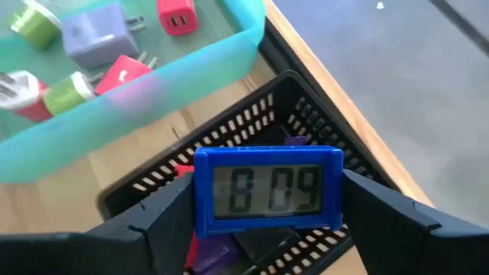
For a two-finger grasp, how wide is the blue digital clock? Round it.
3 cm
Actual length of the blue digital clock, please. Round it.
6 cm
